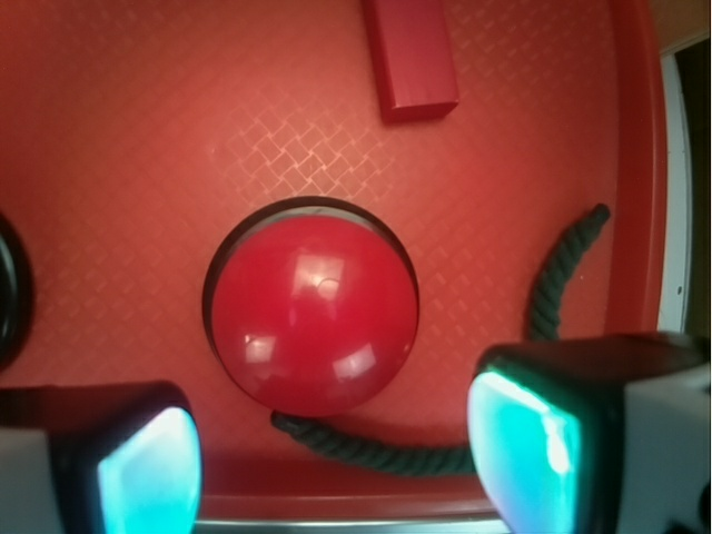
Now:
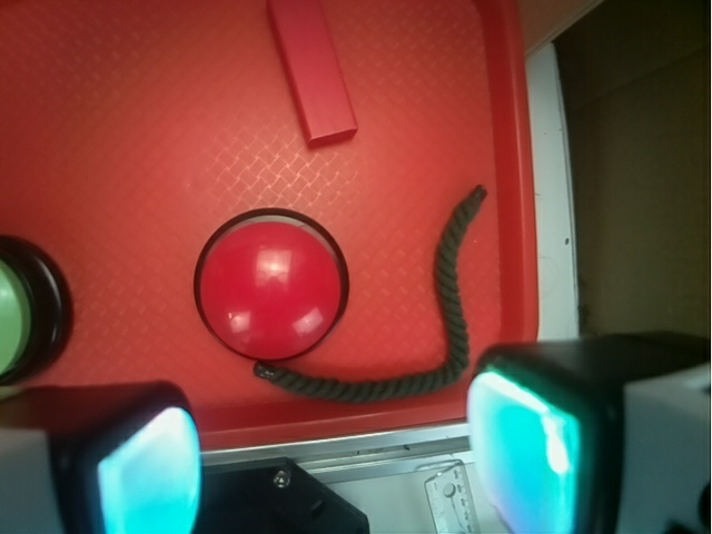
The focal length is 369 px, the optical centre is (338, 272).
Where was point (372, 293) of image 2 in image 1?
[442, 330]
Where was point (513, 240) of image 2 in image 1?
[631, 282]
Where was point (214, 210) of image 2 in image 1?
[243, 191]
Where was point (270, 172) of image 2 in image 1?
[328, 149]
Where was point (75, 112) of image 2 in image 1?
[74, 37]
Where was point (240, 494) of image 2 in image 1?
out of view
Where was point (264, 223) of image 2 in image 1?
[315, 215]
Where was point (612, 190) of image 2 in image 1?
out of view
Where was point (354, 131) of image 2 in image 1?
[452, 107]
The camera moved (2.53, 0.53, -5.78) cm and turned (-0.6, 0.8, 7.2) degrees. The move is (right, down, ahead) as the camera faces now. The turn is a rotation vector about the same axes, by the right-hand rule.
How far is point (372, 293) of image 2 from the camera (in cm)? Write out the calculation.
In image 1: (442, 330)
Lens distortion: small
Corrected for the turn = (442, 330) rotated by (0.6, -0.8, -7.2) degrees = (442, 313)
Shift in x = 442 - 372 = 70 px
Pixels from centre = 442 - 338 = 104 px
Depth = (focal length · move right - pixels from centre · move ahead) / shift = (369 · 2.53 - 104 · (-5.78)) / 70 = (933.57 - (-601.12)) / 70 = 1534.69 / 70 = 21.9 cm
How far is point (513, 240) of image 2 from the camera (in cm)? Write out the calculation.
In image 1: (631, 282)
Lens distortion: too large to triangulate
Depth ≈ 21.7 cm
